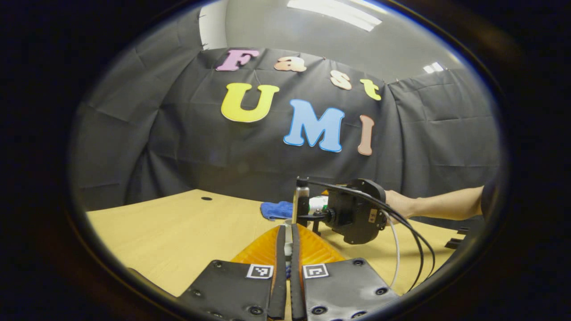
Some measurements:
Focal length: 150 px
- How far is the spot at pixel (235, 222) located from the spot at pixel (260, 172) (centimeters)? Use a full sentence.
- The distance separating the spot at pixel (235, 222) and the spot at pixel (260, 172) is roughly 41.5 centimeters.
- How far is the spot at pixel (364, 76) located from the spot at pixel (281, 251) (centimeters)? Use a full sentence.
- The distance separating the spot at pixel (364, 76) and the spot at pixel (281, 251) is roughly 156.4 centimeters.
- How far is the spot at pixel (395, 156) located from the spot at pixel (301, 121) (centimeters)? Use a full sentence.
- The distance separating the spot at pixel (395, 156) and the spot at pixel (301, 121) is roughly 79.4 centimeters.
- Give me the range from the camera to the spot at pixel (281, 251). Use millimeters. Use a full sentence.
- The camera sees the spot at pixel (281, 251) at a depth of 86 millimeters.
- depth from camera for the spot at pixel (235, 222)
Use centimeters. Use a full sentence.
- The depth of the spot at pixel (235, 222) is 46.1 centimeters.
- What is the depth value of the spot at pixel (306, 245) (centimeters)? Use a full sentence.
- The z-distance from the camera to the spot at pixel (306, 245) is 9.6 centimeters.
